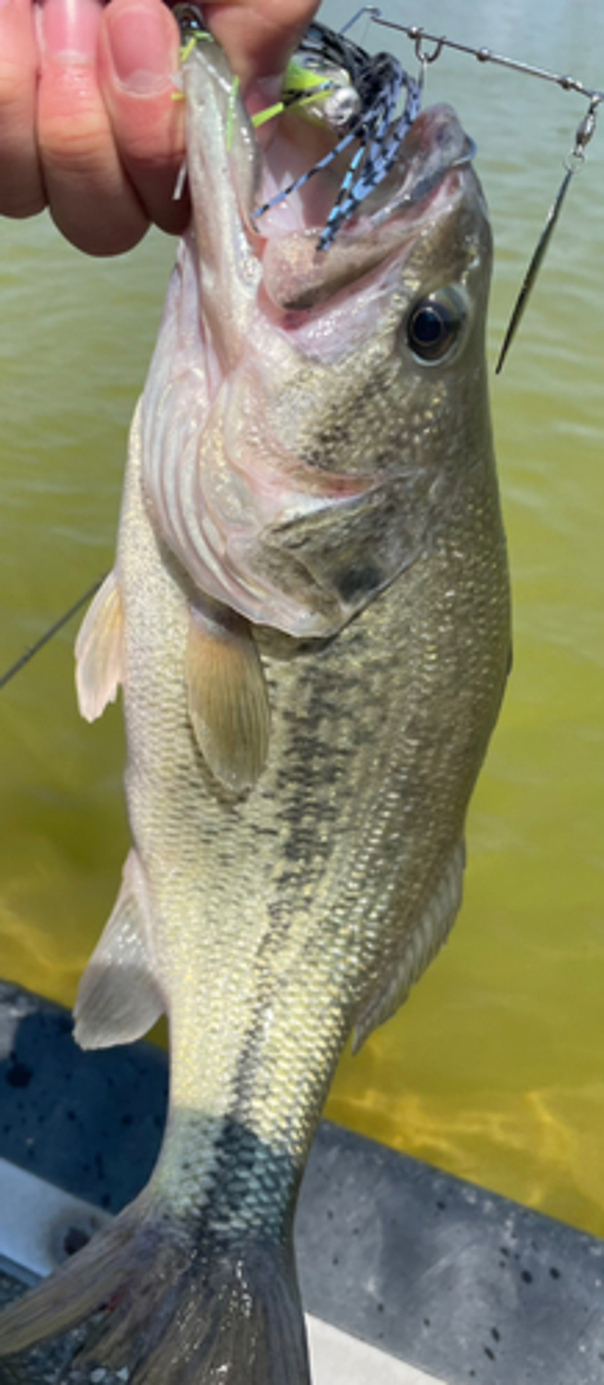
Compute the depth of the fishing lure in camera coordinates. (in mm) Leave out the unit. 361
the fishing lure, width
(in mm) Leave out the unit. 34
